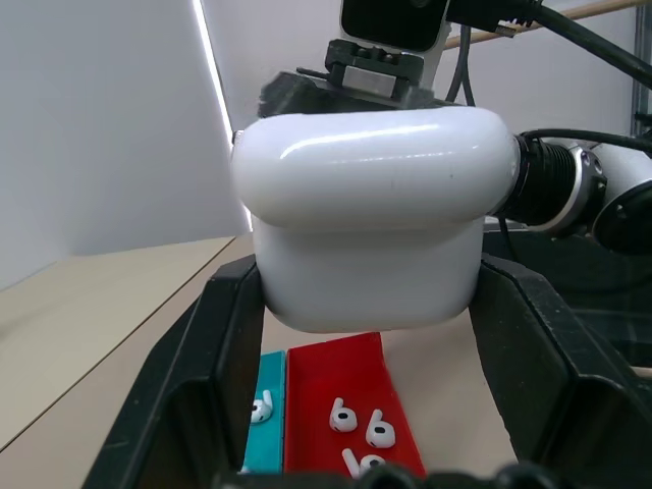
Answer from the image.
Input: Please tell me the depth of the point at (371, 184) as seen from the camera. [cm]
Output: 7 cm
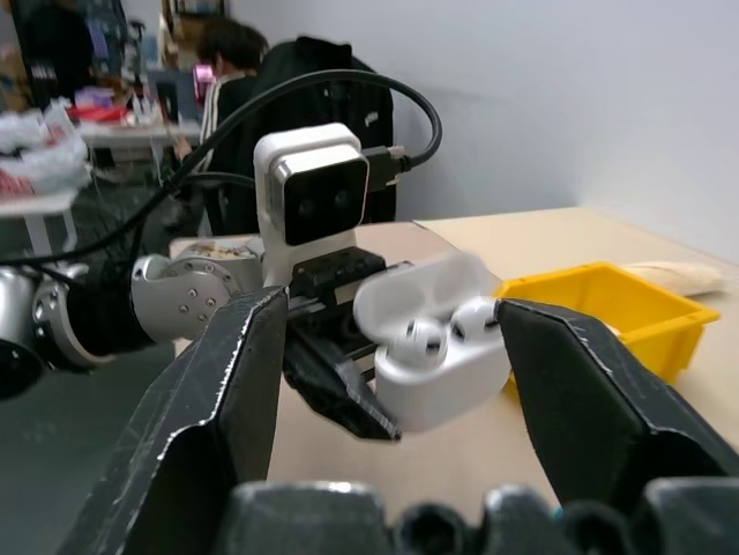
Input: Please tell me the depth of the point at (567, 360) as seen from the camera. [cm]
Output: 7 cm
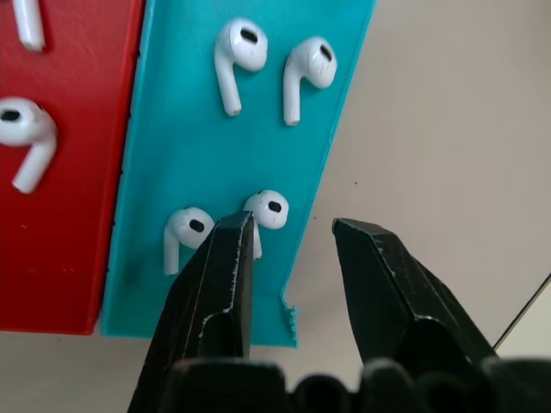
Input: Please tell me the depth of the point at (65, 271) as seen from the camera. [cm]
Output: 13 cm
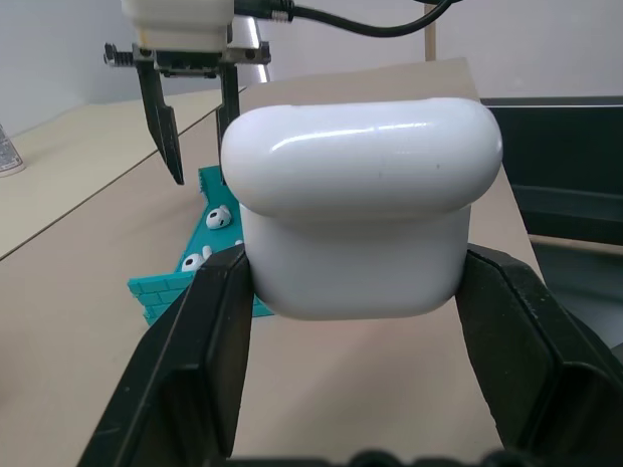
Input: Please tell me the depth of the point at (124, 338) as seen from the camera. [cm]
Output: 20 cm
